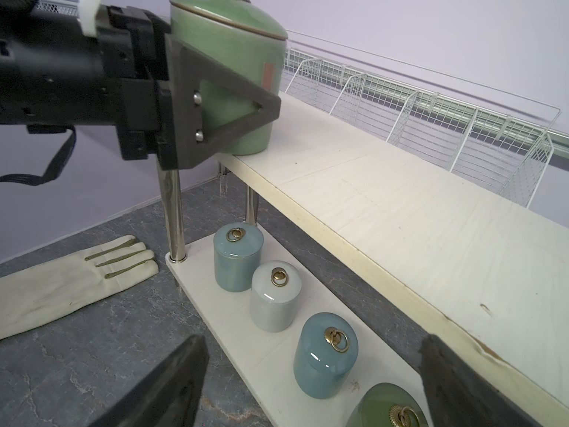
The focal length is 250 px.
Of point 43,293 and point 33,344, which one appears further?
point 43,293

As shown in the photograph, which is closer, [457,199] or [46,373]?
[457,199]

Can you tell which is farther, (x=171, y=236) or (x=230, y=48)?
(x=171, y=236)

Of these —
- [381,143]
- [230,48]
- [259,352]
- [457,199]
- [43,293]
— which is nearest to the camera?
[230,48]

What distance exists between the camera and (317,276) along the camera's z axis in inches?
23.13

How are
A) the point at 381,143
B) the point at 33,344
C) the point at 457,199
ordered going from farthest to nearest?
1. the point at 33,344
2. the point at 381,143
3. the point at 457,199

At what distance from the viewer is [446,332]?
4.43 inches

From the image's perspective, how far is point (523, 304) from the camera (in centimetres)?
12.2

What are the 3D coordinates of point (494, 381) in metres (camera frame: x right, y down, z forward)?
(0.094, 0.070, 0.102)

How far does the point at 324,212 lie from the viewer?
163 millimetres

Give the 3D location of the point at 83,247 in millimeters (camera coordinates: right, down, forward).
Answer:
(-408, 64, 560)

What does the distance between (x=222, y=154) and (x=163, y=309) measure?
375mm

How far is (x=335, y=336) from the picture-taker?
0.310 meters

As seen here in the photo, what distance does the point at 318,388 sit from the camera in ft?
1.042

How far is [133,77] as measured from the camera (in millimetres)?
133

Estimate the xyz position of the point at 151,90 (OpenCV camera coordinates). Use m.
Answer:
(-0.068, -0.059, 0.135)

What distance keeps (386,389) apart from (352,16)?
0.586 m

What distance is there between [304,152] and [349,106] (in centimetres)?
37.2

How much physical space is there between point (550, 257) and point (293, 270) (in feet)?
0.957

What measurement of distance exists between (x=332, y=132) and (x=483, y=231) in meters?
0.182

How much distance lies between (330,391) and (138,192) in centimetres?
64.1

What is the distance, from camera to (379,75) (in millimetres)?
474

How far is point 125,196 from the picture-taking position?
675 millimetres
